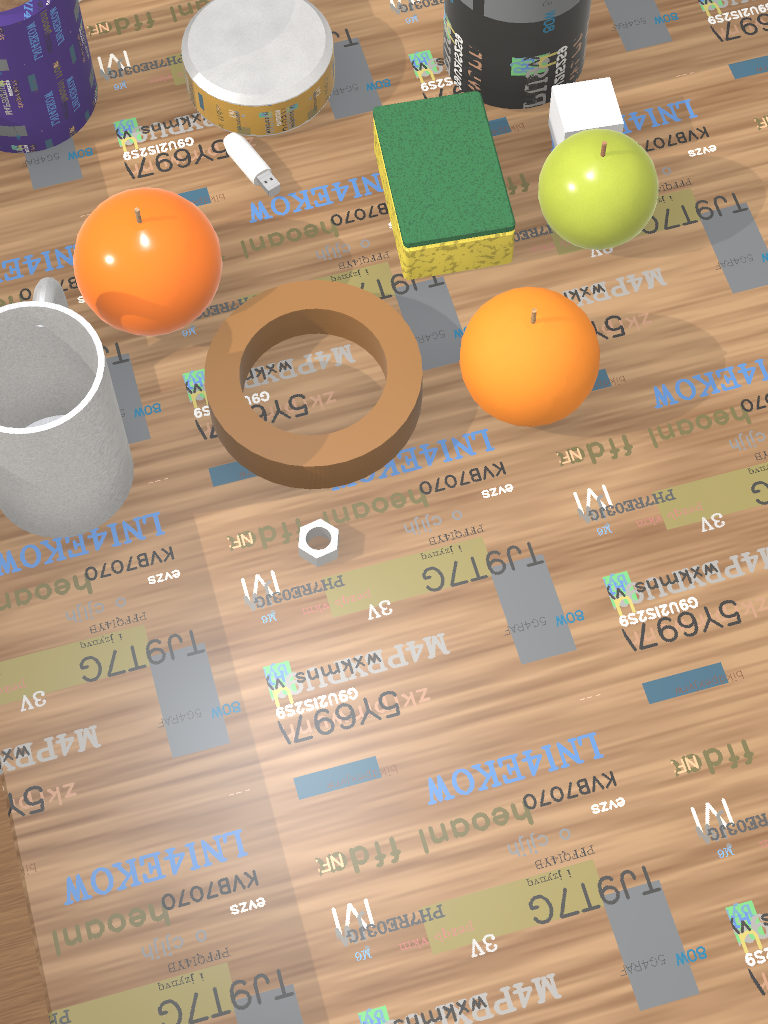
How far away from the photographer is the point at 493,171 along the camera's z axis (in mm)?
1032

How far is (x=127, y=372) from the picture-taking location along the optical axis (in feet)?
3.346

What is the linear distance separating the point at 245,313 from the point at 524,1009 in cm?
38.0

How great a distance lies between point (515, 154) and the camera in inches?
42.61

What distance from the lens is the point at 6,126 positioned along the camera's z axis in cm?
106.0

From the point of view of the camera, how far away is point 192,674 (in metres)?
0.940

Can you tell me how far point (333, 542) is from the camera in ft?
3.151

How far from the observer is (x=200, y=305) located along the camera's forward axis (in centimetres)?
99.8

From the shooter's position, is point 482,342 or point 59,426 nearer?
point 59,426

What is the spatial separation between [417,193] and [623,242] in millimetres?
113

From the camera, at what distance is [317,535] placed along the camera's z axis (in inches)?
38.30

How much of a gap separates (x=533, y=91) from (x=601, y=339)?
15.5cm

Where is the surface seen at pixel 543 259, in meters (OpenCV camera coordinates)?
(0.086, -0.137, 1.049)

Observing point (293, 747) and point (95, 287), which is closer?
point (293, 747)

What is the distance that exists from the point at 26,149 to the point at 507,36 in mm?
274

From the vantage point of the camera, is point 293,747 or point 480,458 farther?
point 480,458

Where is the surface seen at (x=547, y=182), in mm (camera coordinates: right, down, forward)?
(86, -174, 1019)
